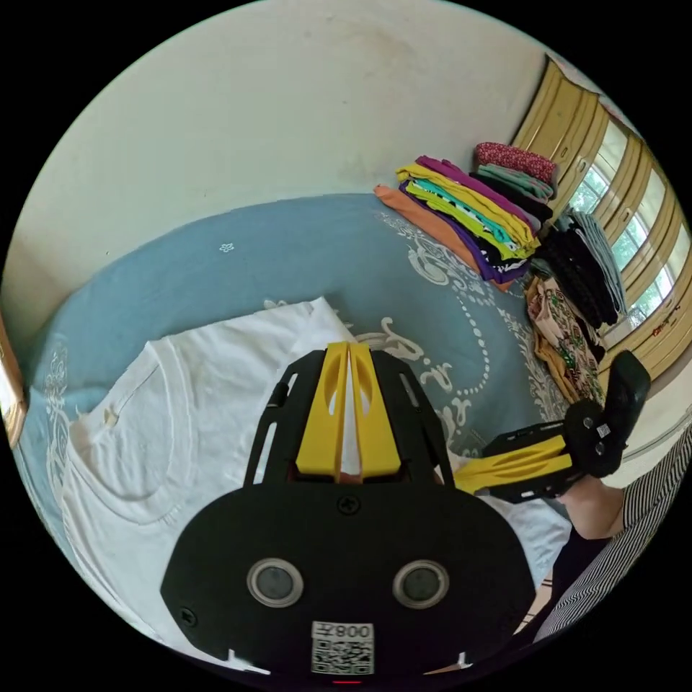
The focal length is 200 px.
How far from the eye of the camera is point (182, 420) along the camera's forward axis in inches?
6.32

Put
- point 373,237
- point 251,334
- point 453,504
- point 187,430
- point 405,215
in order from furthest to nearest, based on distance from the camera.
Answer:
point 405,215 > point 373,237 > point 251,334 > point 187,430 > point 453,504

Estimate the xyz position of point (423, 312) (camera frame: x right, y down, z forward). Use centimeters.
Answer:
(12.5, -6.8, 32.6)

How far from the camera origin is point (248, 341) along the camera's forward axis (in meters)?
0.217

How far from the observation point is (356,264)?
33.4 centimetres

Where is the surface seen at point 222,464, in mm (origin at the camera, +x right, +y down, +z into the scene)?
(-123, 108, 157)

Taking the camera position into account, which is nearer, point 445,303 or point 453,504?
point 453,504

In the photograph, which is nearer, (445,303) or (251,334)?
(251,334)

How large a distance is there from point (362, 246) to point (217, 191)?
34.0cm

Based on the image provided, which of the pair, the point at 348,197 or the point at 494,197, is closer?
the point at 494,197

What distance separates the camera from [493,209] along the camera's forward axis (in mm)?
326

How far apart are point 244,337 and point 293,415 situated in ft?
0.581

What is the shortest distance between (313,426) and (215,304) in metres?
0.243

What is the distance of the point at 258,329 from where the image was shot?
0.226 metres

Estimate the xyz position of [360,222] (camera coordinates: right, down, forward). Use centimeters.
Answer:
(2.5, -29.8, 41.1)

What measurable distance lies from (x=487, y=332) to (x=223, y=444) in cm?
46.3

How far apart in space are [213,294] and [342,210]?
361 mm

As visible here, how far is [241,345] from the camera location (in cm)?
21.3

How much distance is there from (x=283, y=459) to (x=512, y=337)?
506 mm

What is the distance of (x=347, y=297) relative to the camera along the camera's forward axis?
0.964 feet

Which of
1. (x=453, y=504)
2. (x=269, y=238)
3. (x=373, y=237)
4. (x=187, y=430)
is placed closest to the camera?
(x=453, y=504)

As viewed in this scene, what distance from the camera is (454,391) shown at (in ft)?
0.882

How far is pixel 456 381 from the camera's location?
0.911ft
